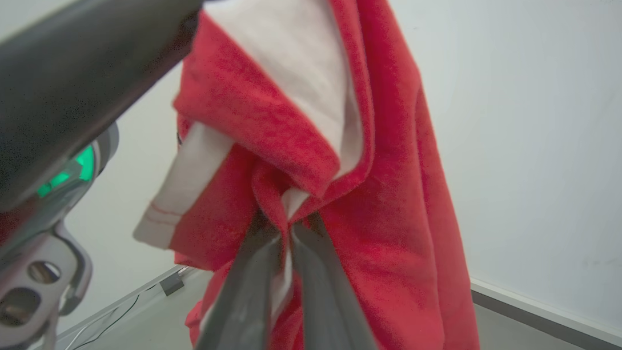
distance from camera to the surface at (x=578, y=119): 0.43 m
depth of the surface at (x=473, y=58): 0.50 m
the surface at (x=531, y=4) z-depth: 0.42 m
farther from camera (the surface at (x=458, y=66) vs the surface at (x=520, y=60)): the surface at (x=458, y=66)
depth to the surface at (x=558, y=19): 0.40 m
